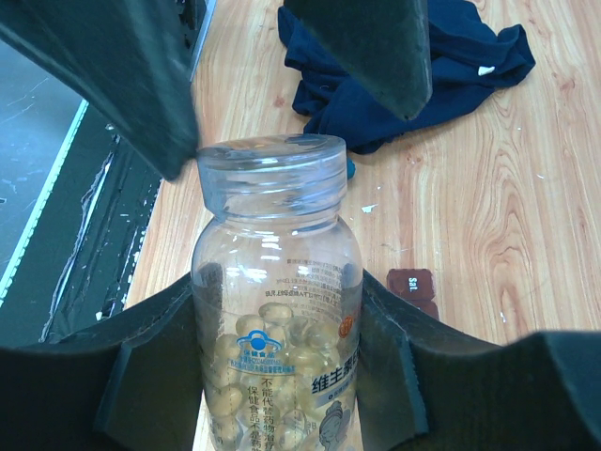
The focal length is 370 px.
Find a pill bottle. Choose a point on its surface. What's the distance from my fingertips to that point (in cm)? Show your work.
Where the fingertips would meet: pixel (281, 271), depth ≈ 14.9 cm
Pill bottle: pixel (278, 270), depth ≈ 8.9 cm
Forward = object depth − fingertip depth = 8.9 − 14.9 = -6.0 cm
Right of the fingertips ≈ 0.2 cm
Down from the fingertips ≈ -0.8 cm
Straight-line distance = √(forward² + right² + down²) = √((-6.0)² + 0.2² + (-0.8)²) = 6.1 cm
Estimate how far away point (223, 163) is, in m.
0.088
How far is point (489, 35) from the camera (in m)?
0.409
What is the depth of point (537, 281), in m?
0.344
